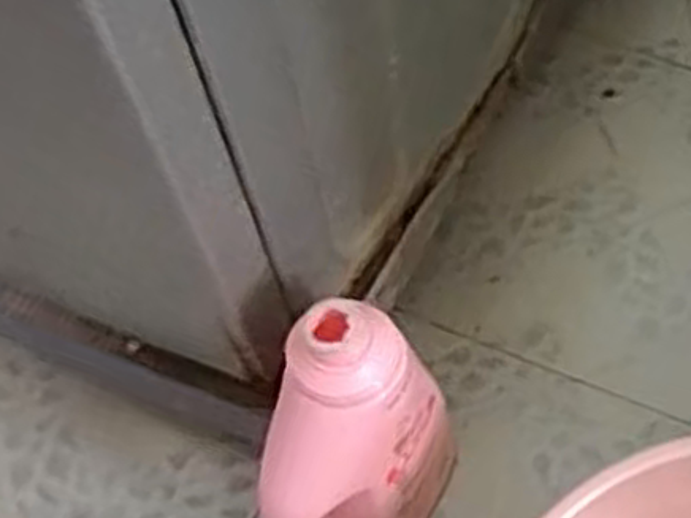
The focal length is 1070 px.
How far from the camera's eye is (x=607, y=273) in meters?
0.785

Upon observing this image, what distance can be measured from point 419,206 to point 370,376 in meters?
0.206

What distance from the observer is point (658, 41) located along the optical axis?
894 mm

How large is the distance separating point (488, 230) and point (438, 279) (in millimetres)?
58

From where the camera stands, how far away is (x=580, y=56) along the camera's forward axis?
2.921 feet

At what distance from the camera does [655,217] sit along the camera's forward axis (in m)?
0.802

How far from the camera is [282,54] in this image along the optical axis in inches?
19.63

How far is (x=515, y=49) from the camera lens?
0.787 metres

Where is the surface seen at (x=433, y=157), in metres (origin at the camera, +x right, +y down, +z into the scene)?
(0.062, -0.067, 0.725)

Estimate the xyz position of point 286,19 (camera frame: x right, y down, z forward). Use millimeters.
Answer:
(-21, -103, 486)

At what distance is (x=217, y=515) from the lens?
74.0cm

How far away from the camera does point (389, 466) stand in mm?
610

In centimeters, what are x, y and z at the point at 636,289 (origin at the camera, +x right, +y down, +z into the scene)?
(21.7, 2.2, 77.2)

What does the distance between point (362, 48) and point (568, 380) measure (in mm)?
303

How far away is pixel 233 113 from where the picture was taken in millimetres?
484
